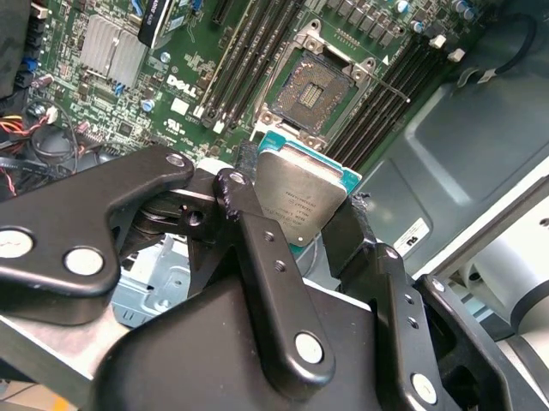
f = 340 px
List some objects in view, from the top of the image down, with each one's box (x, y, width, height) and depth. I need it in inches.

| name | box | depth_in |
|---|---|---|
| green motherboard | [32, 0, 453, 163] | 11.4 |
| silver heatsink | [80, 15, 67, 72] | 10.6 |

